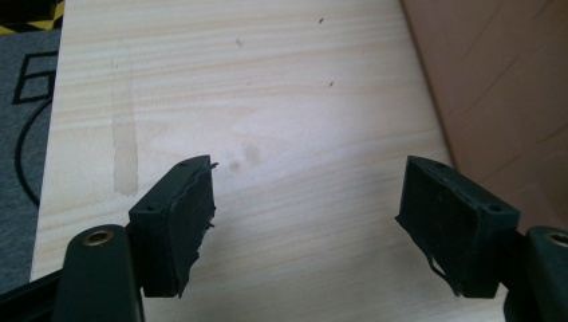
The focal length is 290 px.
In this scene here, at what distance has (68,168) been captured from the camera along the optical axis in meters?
0.119

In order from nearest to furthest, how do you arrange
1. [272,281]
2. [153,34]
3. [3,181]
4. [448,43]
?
[272,281] < [448,43] < [153,34] < [3,181]

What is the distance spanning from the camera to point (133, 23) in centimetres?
16.0

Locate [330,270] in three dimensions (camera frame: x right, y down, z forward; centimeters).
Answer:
(1.7, 4.0, 10.6)

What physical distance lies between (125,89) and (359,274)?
133mm

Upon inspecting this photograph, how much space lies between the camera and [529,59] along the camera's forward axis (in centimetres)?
8.8

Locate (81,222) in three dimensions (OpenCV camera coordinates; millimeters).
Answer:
(-77, 23, 110)

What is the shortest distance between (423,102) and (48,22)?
1.266 m

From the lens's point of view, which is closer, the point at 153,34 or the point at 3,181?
the point at 153,34

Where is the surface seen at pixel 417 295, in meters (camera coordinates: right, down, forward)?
(0.048, 0.048, 0.104)

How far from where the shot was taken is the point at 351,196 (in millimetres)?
120

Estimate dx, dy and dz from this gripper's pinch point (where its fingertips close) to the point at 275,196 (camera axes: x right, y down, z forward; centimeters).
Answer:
(-1.3, 0.7, 0.5)

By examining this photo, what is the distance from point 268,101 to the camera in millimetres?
140

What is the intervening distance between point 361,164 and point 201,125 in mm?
73

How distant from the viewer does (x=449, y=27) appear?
5.03 inches

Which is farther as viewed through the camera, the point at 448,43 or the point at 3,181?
the point at 3,181

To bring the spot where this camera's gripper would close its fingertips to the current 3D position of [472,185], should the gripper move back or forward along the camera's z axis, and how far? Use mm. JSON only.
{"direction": "back", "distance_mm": 38}

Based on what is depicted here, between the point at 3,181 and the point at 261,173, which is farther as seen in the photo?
the point at 3,181

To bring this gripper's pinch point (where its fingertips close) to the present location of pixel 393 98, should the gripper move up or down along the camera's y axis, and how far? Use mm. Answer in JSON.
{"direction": "up", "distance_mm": 39}

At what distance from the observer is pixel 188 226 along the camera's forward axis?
75mm

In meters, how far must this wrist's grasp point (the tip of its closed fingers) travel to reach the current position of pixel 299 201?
0.010

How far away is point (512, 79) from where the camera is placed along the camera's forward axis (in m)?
0.094

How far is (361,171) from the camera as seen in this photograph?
0.125 m

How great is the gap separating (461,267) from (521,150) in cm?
4.8

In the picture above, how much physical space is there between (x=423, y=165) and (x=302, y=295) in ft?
0.197

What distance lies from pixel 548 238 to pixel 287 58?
0.128 metres

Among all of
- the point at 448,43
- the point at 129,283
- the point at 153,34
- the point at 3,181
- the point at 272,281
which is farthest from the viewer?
the point at 3,181
